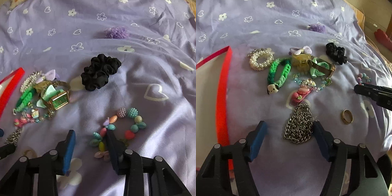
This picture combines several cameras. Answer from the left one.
Figure out whether the spot at column 137, row 100 or the watch at pixel column 58, row 101 is nearer the camera.
Answer:
The spot at column 137, row 100.
So how far away from us is the purple sheet at pixel column 163, row 71 in this picture? (in metres)
Answer:
About 0.158 m.
What depth does the camera see the spot at column 119, row 36 at? (in metres)
Answer:
About 0.267 m.
How much distance separates the camera from the spot at column 141, row 90? (in metres)
Answer:
About 0.144 m.
